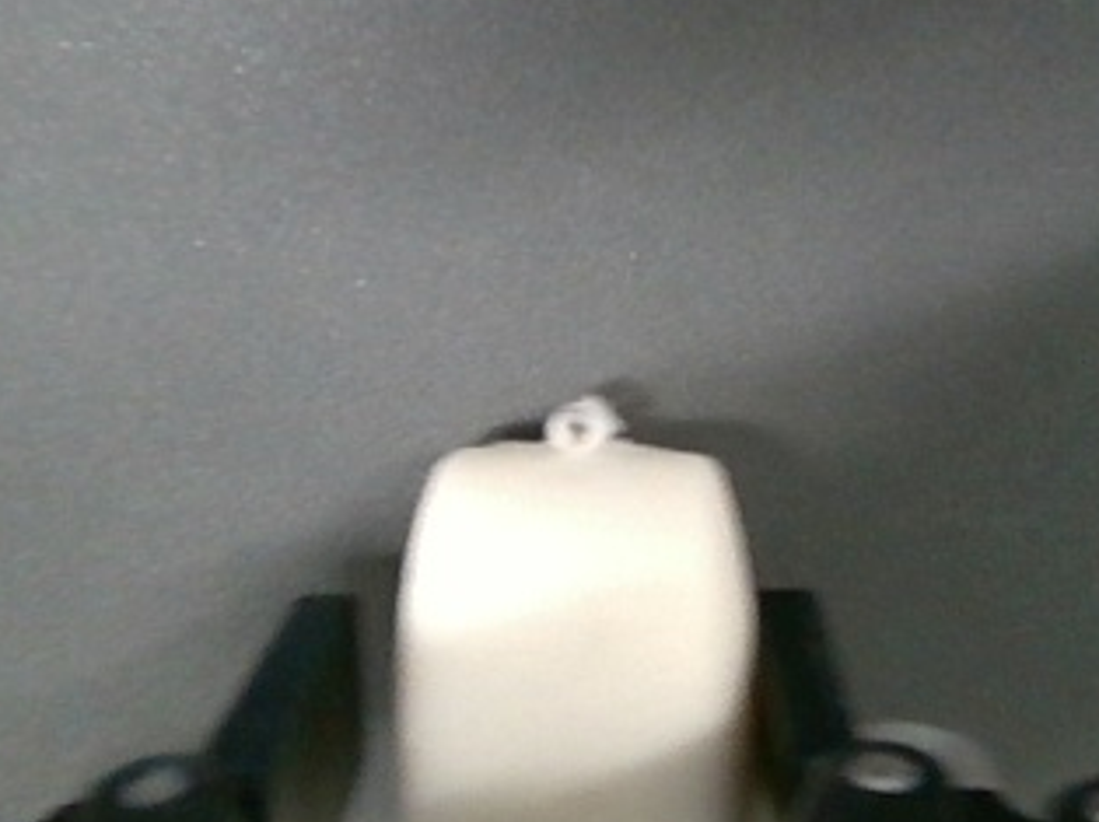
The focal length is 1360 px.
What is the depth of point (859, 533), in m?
0.161
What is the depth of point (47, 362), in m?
0.159
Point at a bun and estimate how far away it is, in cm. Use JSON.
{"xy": [568, 743], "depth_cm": 12.9}
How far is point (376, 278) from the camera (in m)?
0.156
